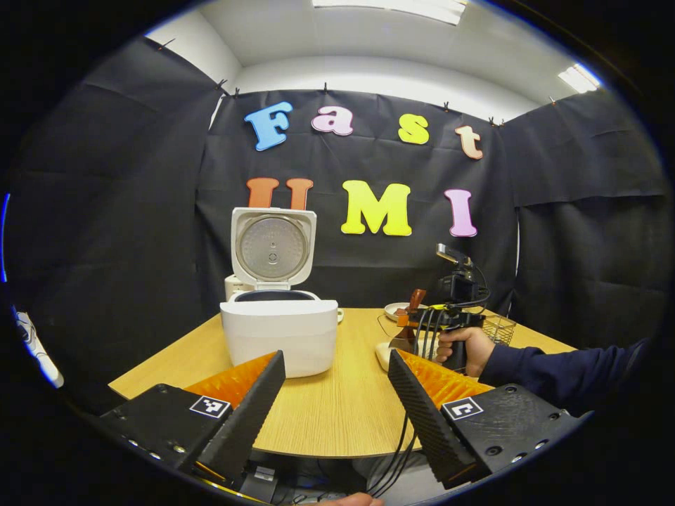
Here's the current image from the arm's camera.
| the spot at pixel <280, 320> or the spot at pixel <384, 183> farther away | the spot at pixel <384, 183> |
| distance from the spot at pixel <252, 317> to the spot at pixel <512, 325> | 23.7 inches |
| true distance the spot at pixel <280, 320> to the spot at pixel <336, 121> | 44.4 inches |
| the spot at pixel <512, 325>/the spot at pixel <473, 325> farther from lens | the spot at pixel <512, 325> |
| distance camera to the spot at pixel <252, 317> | 12.9 inches |
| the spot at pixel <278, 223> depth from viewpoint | 22.5 inches |
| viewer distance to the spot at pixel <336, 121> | 39.2 inches |
